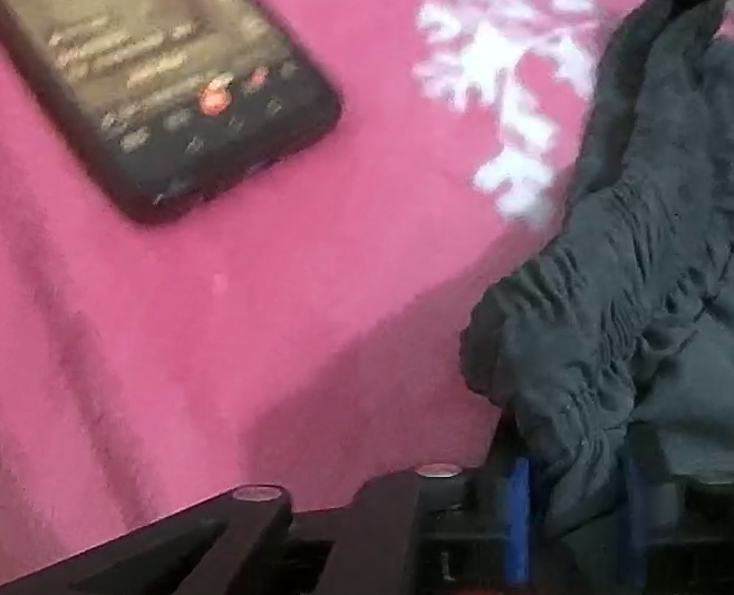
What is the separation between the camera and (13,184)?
0.589ft

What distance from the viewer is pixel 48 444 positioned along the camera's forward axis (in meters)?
0.166

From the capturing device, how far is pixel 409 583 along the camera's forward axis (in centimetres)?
7.9

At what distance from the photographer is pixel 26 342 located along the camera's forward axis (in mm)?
170

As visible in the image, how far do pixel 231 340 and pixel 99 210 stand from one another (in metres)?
0.043

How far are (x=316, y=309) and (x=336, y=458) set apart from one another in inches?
1.45

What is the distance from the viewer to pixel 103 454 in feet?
0.544

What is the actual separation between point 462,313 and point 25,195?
112mm

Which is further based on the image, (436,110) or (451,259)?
(436,110)

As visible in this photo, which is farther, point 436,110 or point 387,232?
point 436,110

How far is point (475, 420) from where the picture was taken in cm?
19.7

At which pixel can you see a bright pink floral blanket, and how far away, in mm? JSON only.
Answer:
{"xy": [51, 312], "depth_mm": 173}

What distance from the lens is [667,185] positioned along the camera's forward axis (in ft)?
0.677

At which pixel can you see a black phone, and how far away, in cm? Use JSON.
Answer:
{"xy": [113, 6], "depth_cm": 21.0}

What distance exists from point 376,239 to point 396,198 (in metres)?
0.016

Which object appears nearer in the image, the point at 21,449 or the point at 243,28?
the point at 21,449

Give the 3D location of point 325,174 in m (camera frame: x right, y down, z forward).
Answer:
(-0.012, -0.032, 0.220)

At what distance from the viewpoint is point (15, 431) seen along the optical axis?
0.166m

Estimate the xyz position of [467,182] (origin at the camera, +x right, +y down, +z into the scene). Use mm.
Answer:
(29, -33, 239)
